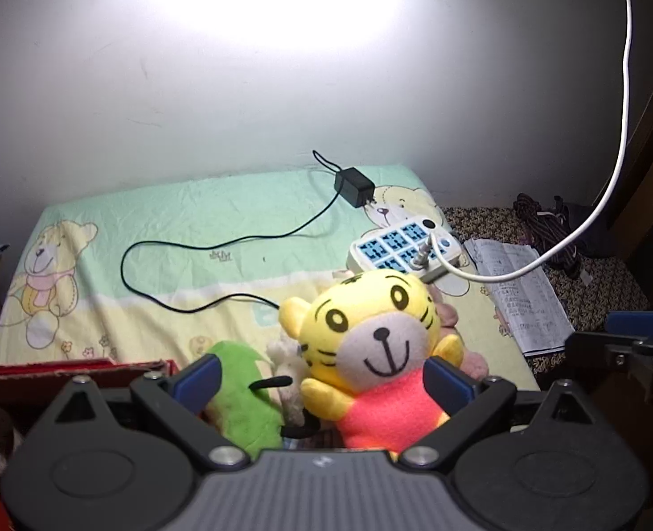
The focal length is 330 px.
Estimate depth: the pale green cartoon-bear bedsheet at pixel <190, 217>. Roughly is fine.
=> roughly 51 centimetres
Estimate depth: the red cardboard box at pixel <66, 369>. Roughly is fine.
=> roughly 20 centimetres
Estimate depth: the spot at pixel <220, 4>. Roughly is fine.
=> roughly 36 centimetres
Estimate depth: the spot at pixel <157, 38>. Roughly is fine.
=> roughly 37 centimetres
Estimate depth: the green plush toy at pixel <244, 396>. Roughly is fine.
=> roughly 26 centimetres
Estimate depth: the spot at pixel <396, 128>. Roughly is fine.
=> roughly 62 centimetres
